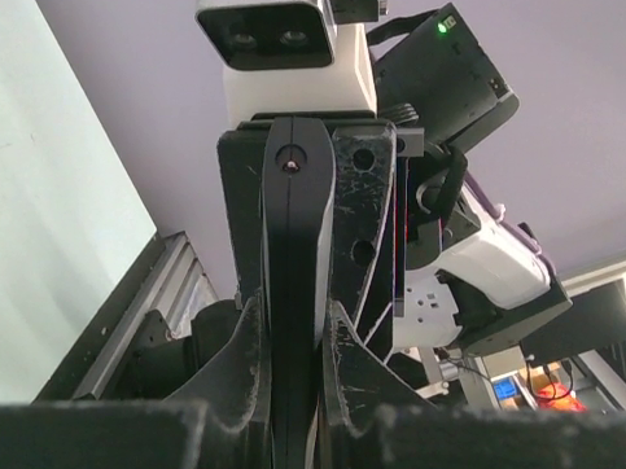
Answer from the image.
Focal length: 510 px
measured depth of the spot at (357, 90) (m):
0.192
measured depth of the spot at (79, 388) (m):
0.437
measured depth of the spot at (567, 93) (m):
0.705
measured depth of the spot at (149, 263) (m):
0.672
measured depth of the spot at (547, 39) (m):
0.675
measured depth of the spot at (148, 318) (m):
0.575
